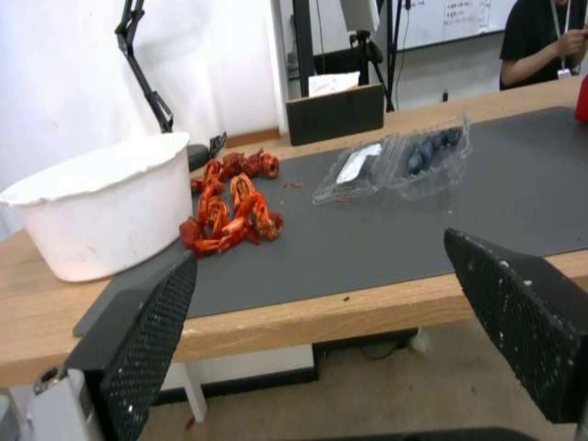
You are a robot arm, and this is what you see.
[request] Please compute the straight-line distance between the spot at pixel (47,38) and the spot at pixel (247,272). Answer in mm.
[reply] ~836 mm
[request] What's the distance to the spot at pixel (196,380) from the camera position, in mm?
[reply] ~1102 mm
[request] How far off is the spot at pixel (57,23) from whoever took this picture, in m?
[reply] ~0.750 m
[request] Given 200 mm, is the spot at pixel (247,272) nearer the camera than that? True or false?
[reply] False
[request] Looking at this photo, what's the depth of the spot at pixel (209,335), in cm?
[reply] ~26.2 cm
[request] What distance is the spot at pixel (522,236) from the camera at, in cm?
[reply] ~28.9 cm
